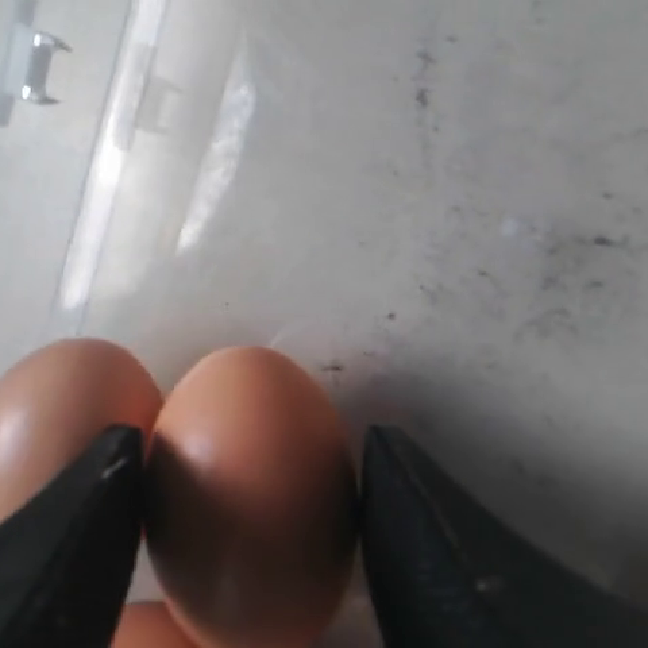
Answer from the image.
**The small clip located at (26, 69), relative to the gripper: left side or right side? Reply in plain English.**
I'm going with left.

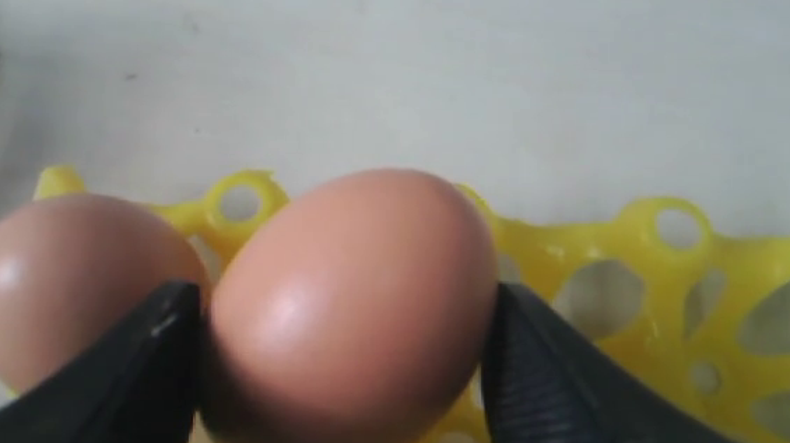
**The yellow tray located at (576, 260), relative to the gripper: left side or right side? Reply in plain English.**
I'm going with right.

